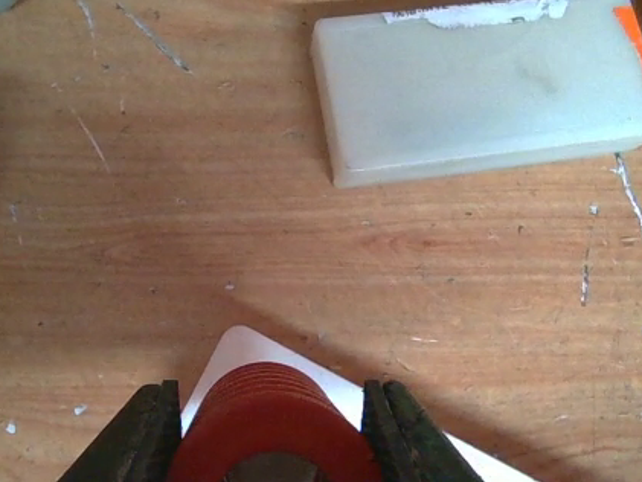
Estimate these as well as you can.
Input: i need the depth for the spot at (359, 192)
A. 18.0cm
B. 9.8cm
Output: A.
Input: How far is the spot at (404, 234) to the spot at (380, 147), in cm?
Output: 2.9cm.
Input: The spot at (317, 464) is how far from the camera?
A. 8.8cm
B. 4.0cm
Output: A.
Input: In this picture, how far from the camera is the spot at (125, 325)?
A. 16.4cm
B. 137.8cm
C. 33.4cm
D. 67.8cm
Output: A.
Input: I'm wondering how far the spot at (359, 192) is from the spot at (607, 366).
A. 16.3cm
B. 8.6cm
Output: B.
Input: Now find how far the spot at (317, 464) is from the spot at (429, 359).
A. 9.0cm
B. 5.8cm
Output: A.
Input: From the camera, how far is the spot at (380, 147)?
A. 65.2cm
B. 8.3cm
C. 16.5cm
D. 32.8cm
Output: C.
